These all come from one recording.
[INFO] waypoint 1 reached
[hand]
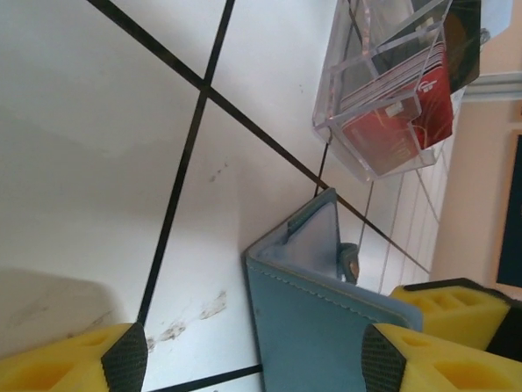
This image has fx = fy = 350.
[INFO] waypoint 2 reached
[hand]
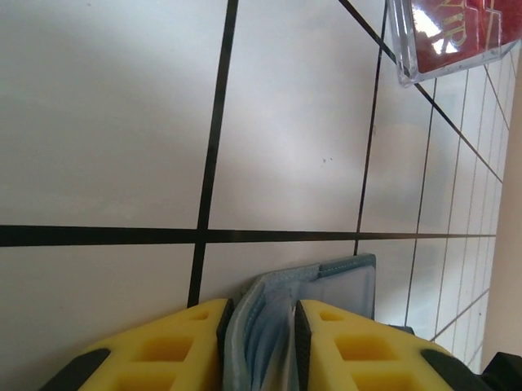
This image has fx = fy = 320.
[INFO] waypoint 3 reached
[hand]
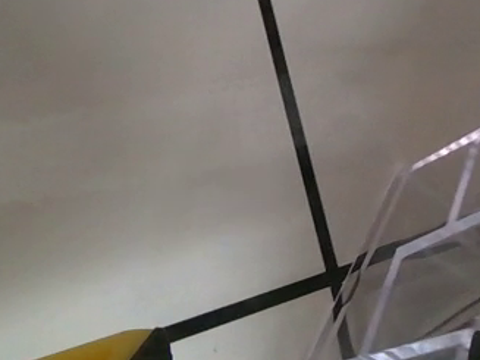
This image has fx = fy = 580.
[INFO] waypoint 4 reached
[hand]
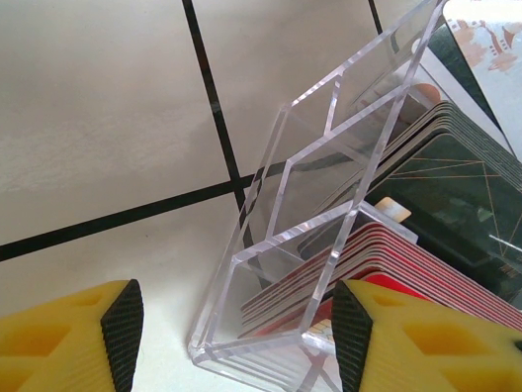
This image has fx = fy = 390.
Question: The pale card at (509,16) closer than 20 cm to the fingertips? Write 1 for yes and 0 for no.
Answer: 1

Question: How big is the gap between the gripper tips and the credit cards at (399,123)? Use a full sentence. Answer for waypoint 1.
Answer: The straight-line distance between the gripper tips and the credit cards at (399,123) is 14.3 cm.

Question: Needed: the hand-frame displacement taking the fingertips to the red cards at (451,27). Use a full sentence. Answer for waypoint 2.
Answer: The end effector reaches the red cards at (451,27) with its fingertips after moving 10.0 cm to the right, 7.8 cm up and 12.3 cm forward.

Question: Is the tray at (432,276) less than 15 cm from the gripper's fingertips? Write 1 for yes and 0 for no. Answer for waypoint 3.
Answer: 1

